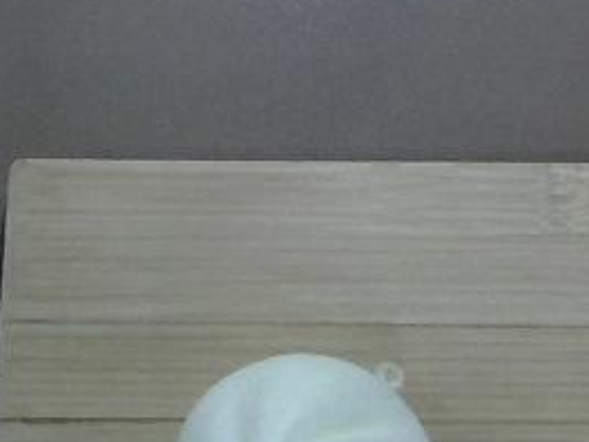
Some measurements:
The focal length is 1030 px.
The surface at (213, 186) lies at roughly 26 cm from the camera.
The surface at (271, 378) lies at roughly 23 cm from the camera.
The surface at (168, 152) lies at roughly 28 cm from the camera.
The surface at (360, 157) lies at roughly 29 cm from the camera.
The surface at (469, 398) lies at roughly 26 cm from the camera.
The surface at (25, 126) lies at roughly 28 cm from the camera.
